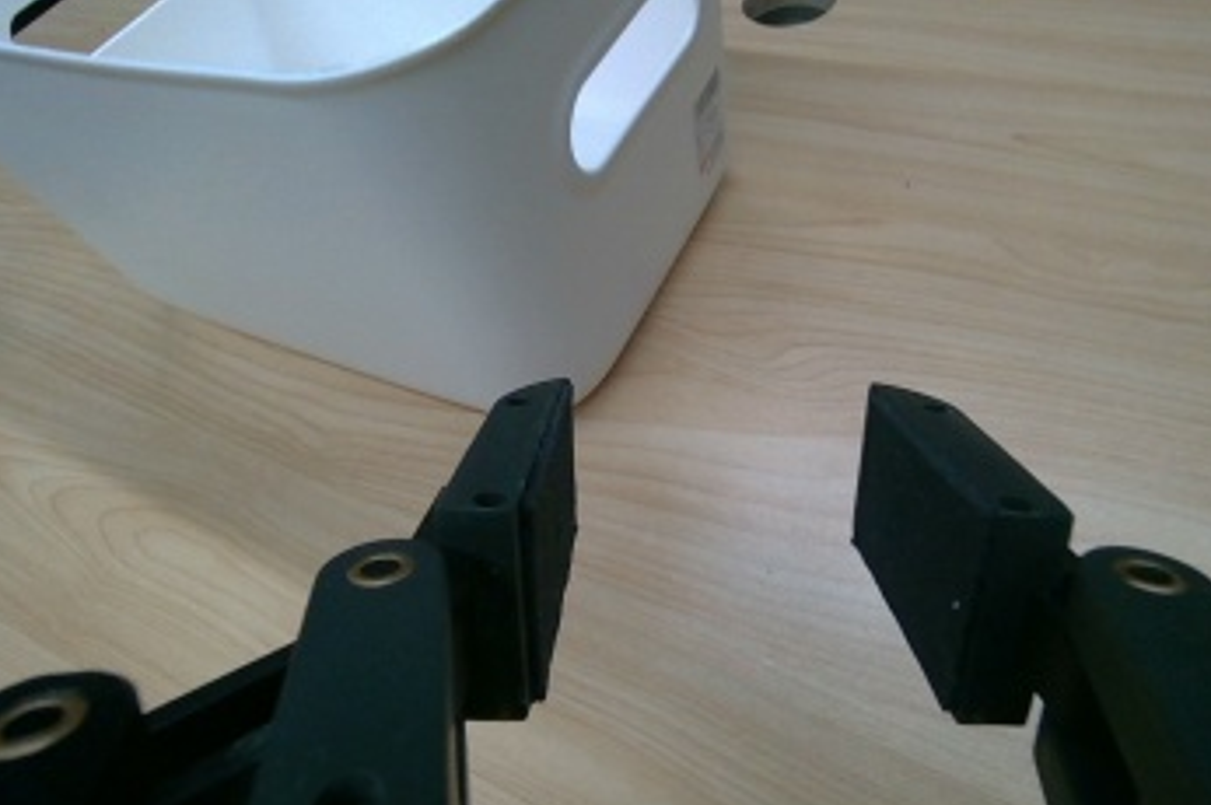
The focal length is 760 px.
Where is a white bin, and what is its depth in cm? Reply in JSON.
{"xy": [397, 180], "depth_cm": 18.0}
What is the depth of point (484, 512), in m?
0.074
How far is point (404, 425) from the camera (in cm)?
29.2
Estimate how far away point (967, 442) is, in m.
0.086
